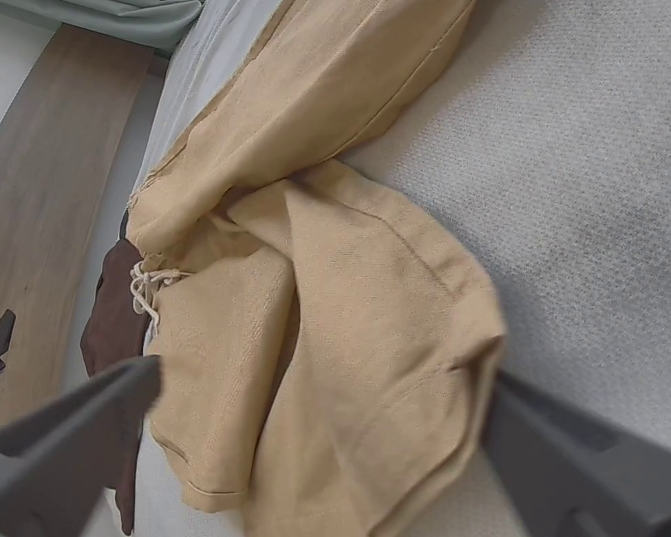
Input: From where the camera is, is the point at (312, 408) the more distant one compared to the point at (605, 7)? Yes or no?
Output: Yes.
Input: camera to the point at (84, 200) distance pls
Report lengths in m.
Output: 0.889 m.
Input: If I'm looking through this camera, how far away is the point at (207, 335), in m?
Output: 0.262 m.
Input: Which of the point at (60, 209) or the point at (262, 136) is the shorter distance from the camera?
Output: The point at (262, 136).
